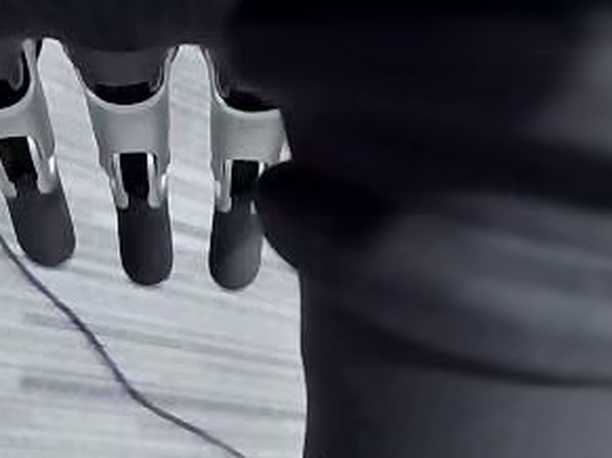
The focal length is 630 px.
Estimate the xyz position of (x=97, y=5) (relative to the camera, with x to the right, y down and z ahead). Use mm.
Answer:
(-23, -24, 72)

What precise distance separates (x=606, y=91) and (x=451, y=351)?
24 mm

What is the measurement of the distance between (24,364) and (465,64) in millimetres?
656

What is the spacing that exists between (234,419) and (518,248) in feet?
2.359

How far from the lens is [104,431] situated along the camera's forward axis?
628 millimetres

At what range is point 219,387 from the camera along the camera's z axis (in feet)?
2.415

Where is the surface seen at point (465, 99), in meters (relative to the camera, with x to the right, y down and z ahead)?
(0.011, -0.009, 0.048)

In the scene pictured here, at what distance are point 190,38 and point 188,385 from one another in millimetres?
673

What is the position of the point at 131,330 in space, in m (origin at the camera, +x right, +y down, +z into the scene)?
(-0.198, 0.116, 0.698)

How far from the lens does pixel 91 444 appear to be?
0.615m

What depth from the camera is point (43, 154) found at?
150 millimetres

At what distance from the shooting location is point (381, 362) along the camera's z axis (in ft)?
0.203

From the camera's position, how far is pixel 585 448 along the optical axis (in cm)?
6.0

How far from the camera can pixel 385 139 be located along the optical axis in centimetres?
5.4

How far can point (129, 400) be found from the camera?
658 millimetres

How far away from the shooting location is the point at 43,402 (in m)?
0.606

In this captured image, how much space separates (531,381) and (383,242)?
0.018 m
